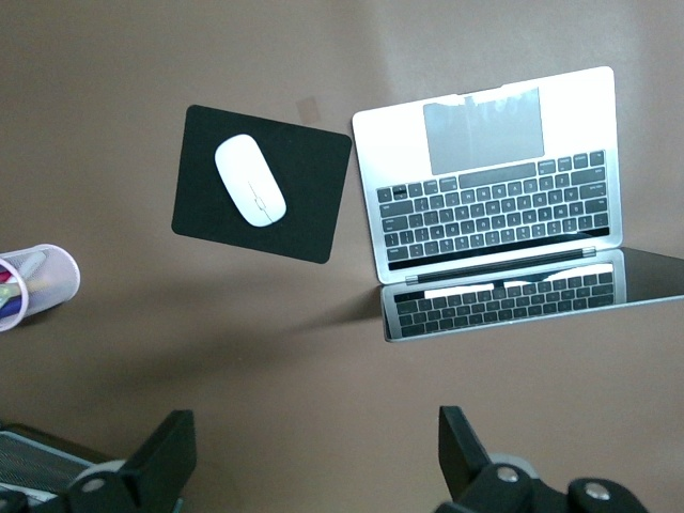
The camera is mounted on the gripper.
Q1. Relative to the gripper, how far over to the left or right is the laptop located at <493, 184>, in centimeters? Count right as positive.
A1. +18.7

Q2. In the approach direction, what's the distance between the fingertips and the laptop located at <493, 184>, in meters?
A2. 0.344

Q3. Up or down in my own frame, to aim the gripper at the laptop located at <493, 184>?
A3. up

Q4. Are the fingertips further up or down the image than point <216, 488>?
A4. up

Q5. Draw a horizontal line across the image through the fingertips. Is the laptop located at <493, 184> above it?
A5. yes

